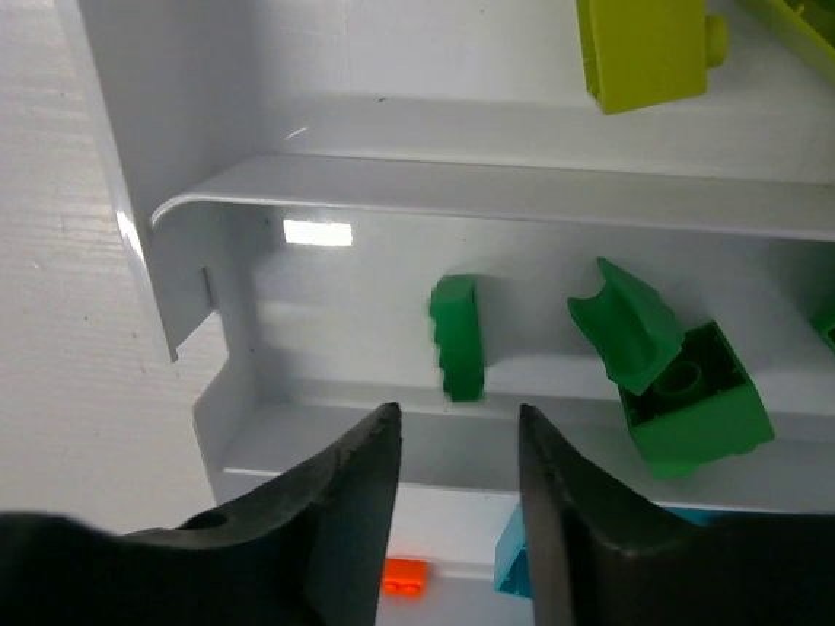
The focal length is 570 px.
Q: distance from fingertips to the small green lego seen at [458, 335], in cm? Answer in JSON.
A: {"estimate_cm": 2.1}
